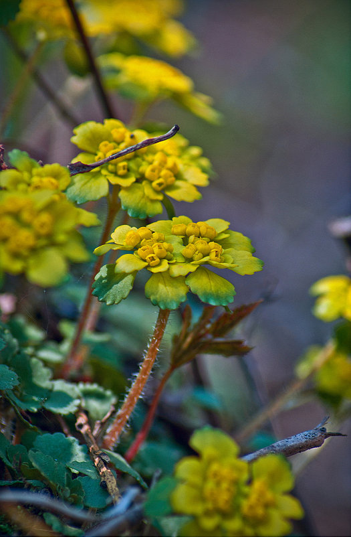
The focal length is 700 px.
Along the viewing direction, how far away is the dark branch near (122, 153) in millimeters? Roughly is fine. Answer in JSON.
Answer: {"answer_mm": 152}
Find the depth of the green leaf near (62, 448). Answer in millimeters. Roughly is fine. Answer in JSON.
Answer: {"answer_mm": 156}
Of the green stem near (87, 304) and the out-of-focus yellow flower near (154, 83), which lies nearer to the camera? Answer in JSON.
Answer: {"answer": "green stem"}
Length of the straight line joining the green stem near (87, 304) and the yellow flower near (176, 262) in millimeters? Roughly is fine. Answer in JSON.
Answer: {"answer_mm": 48}
